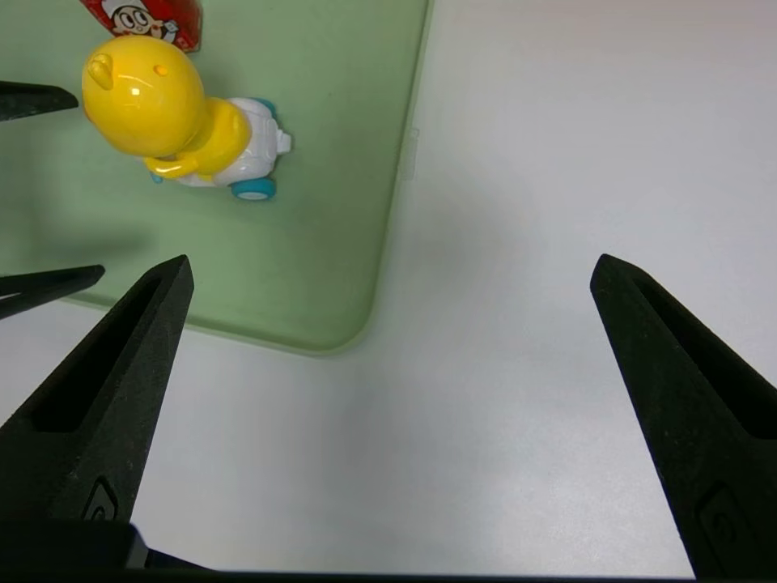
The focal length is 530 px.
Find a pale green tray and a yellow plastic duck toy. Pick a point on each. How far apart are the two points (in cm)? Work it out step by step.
Pale green tray: at (54, 201), depth ≈ 36.5 cm
Yellow plastic duck toy: at (209, 140), depth ≈ 27.6 cm
Difference across the image ≈ 13.2 cm
Depth difference = 36.5 - 27.6 = 8.9 cm
Total distance = √(difference across the image² + depth difference²) = √(13.2² + 8.9²) = 15.9 cm
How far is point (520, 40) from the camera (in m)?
0.298
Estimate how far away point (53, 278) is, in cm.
25.2
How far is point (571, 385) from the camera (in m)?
0.277
